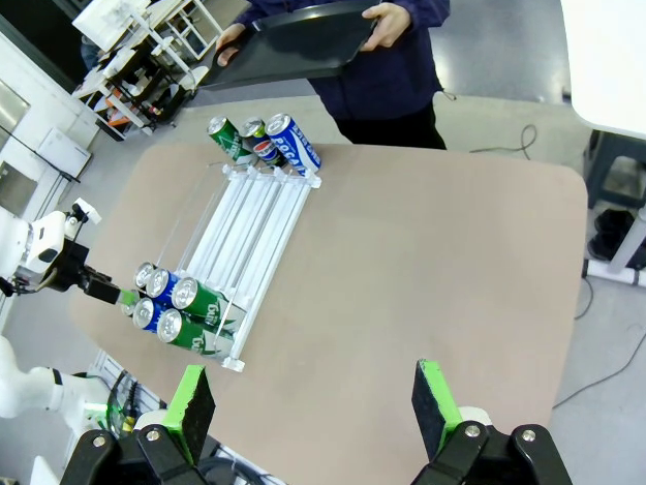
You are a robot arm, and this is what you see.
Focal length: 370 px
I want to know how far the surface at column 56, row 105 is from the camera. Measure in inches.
Roughly 134.3 inches
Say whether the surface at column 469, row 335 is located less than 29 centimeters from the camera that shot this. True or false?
False
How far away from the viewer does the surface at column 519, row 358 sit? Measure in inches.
Roughly 16.9 inches
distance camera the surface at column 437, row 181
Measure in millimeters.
Roughly 598 millimeters
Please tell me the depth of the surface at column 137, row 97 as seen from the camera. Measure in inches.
Roughly 105.3 inches
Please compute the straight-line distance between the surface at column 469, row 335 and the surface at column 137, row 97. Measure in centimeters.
Roughly 309.0 centimeters
